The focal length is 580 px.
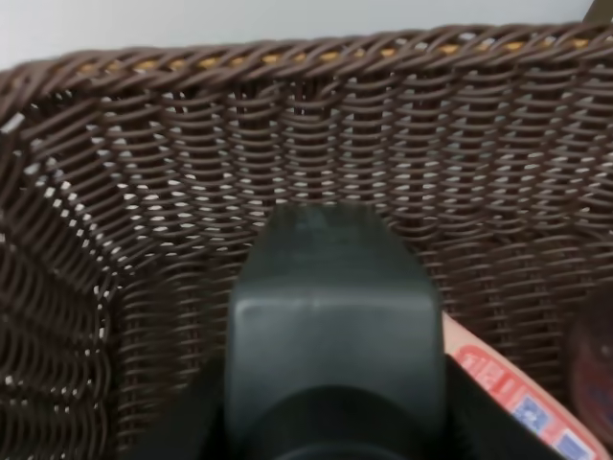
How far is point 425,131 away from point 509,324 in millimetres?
90

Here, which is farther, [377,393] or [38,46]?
[38,46]

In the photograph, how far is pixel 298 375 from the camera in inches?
3.81

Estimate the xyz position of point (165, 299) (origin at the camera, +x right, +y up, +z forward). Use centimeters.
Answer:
(-6.4, -2.9, 25.4)

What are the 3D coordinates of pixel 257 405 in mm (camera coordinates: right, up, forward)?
(-9, -29, 96)

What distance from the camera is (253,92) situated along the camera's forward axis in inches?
8.21

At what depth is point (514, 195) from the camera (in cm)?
25.9

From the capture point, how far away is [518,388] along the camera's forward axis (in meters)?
0.194

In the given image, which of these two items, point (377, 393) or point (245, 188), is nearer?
point (377, 393)

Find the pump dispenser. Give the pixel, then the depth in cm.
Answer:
(330, 326), 9.8 cm

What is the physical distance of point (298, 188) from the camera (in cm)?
24.8

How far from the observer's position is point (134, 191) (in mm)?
237

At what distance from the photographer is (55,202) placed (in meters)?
0.223

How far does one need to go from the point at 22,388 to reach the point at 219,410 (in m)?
0.121

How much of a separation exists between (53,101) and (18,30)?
0.085 m

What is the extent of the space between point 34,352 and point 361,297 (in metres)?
0.146

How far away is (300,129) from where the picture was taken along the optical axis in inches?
8.82

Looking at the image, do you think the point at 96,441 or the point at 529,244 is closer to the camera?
the point at 96,441
